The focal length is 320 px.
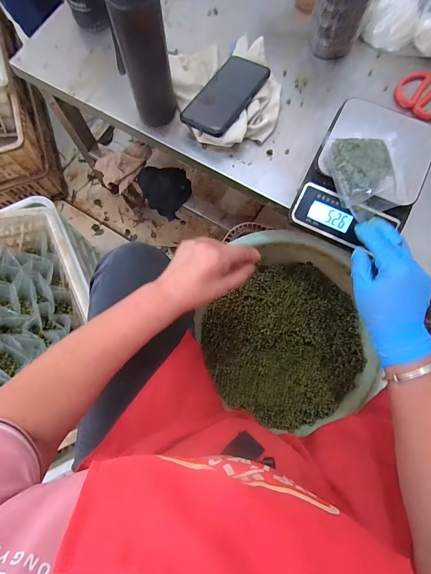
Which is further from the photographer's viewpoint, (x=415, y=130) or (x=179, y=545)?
(x=415, y=130)

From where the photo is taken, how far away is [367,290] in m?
0.353

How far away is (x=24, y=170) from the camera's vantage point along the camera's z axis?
0.853 metres

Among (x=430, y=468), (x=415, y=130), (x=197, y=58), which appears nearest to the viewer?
(x=430, y=468)

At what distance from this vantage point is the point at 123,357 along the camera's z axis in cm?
34.0

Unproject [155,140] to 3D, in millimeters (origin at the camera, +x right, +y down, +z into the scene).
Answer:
(-101, -246, 537)

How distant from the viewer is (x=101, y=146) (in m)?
0.803

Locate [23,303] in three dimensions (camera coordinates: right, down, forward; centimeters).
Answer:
(-38.6, 3.3, 64.4)

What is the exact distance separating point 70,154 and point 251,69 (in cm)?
75.6

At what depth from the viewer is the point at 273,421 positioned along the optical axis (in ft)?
1.883

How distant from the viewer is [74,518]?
0.199m

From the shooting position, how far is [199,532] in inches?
7.76

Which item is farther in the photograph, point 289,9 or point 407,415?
point 289,9

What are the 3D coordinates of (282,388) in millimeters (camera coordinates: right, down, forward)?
(125, 189, 596)

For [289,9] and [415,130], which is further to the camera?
[289,9]

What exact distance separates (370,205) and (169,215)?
49.5 centimetres

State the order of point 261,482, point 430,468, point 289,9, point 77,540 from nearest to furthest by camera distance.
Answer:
point 77,540 → point 261,482 → point 430,468 → point 289,9

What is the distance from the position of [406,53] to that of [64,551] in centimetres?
80.0

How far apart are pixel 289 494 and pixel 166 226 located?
0.823m

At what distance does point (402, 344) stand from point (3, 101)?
1.012 meters

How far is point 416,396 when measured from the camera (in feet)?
1.047

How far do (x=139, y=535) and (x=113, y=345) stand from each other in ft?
0.563

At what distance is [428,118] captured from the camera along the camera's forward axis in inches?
20.88
